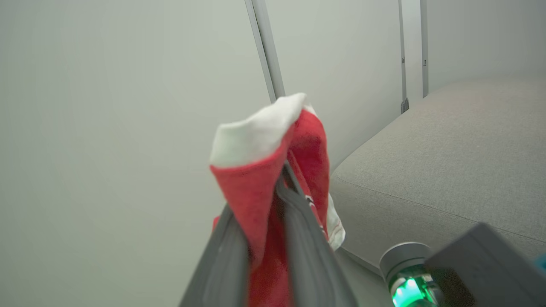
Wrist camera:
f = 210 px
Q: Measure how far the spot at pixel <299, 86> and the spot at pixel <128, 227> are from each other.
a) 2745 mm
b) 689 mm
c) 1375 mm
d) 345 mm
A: b)
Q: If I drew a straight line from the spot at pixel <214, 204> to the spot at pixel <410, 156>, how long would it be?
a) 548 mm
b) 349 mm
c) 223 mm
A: a)
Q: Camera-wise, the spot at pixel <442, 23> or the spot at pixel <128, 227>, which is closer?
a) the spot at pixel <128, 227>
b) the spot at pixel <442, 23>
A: a)
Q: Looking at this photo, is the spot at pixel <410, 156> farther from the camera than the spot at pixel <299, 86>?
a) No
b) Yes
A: a)
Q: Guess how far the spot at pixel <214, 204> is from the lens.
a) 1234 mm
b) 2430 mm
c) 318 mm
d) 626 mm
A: d)
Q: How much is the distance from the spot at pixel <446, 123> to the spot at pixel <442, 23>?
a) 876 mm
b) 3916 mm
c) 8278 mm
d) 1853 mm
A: a)
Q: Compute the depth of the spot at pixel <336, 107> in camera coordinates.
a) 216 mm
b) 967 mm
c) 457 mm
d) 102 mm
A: b)
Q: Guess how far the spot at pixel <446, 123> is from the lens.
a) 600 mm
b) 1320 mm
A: a)
